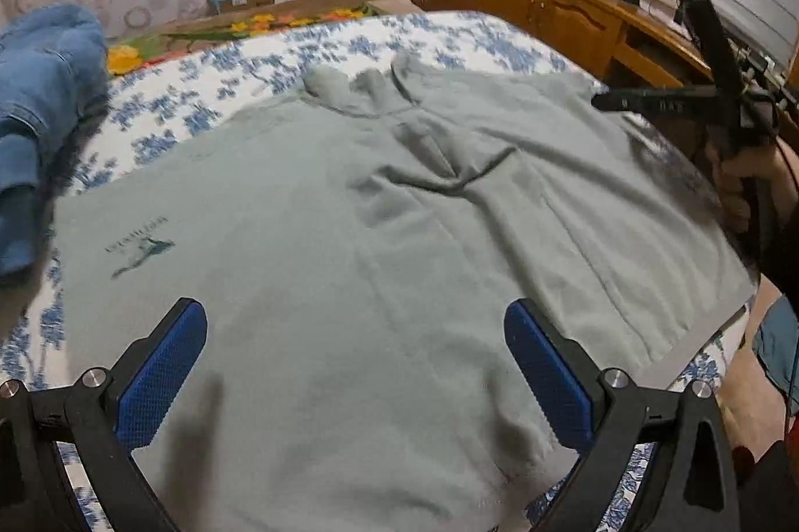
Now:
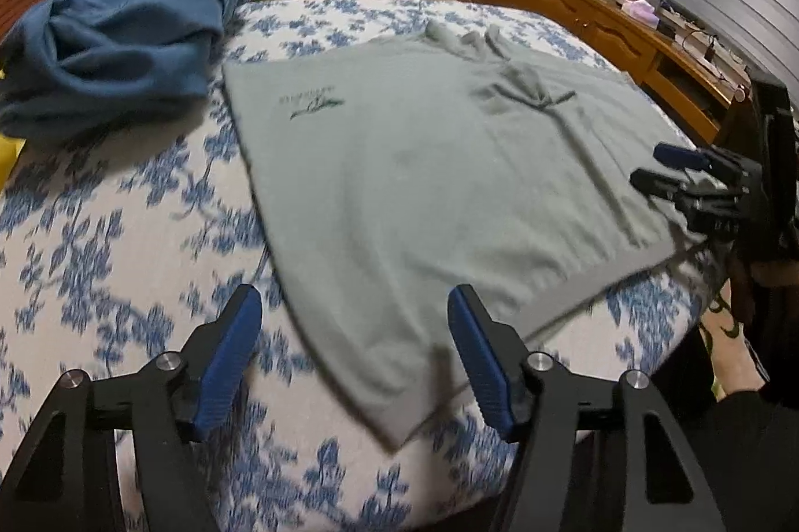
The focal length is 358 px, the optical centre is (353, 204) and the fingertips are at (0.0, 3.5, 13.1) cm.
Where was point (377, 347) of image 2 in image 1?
out of view
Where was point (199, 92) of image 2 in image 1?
[22, 262]
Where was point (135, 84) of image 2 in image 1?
out of view
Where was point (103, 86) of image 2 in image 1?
out of view
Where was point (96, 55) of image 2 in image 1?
out of view
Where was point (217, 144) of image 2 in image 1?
[50, 321]
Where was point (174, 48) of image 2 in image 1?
out of view
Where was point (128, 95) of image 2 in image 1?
out of view
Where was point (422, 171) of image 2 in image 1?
[266, 347]
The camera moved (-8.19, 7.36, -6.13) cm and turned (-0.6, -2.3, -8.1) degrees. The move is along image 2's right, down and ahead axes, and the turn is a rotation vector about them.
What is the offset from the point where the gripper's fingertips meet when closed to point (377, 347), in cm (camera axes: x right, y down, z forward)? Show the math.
In image 1: out of view, so can't triangulate
Depth by eye ≈ 12.5 cm
Right of the camera ≈ 0.9 cm
Down from the camera ≈ 5.3 cm
From the fingertips = (right, down, depth) - fingertips = (0.9, 5.3, 12.5) - (0.0, 3.5, 13.1) = (0.9, 1.8, -0.6) cm
Between the fingers? maybe
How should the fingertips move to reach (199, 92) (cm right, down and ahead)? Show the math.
In image 1: (22, 262)
Lens distortion: too large to triangulate
Depth by eye ≈ 19.6 cm
Right of the camera ≈ -9.4 cm
Down from the camera ≈ -6.8 cm
From the fingertips = (right, down, depth) - fingertips = (-9.4, -6.8, 19.6) - (0.0, 3.5, 13.1) = (-9.4, -10.3, 6.5) cm
Between the fingers? no
